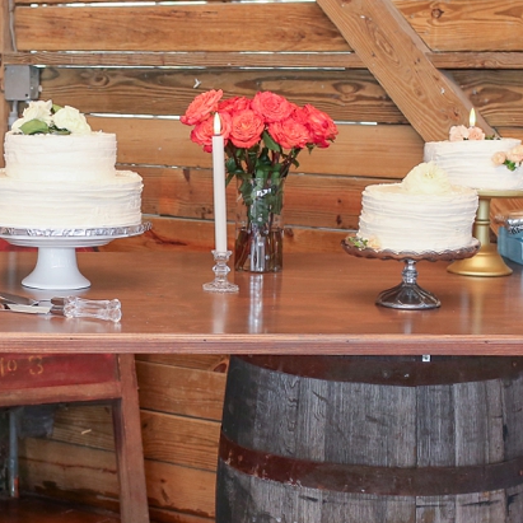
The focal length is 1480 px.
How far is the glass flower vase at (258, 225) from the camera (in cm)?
292.4
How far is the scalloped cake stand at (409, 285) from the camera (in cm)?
256.1
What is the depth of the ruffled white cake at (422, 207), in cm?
253.9
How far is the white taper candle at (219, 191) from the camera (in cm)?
271.1
